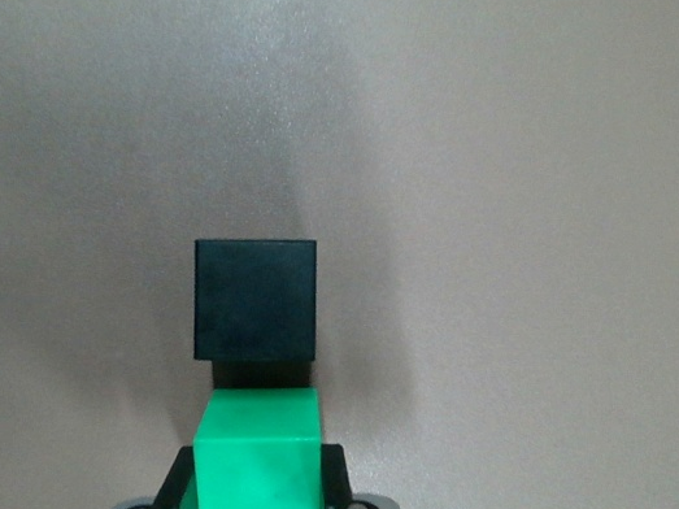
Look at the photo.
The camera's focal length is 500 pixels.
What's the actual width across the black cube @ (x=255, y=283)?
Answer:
3.2 centimeters
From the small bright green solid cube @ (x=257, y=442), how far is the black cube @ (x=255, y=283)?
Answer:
4.2 centimeters
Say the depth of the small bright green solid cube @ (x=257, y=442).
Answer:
13.4 centimeters
